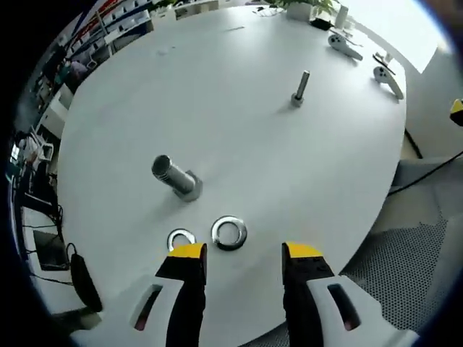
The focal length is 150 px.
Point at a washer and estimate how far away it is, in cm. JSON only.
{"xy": [236, 222], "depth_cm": 15.1}
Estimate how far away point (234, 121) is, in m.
0.19
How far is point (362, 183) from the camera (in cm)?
16.1
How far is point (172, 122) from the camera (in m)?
0.19
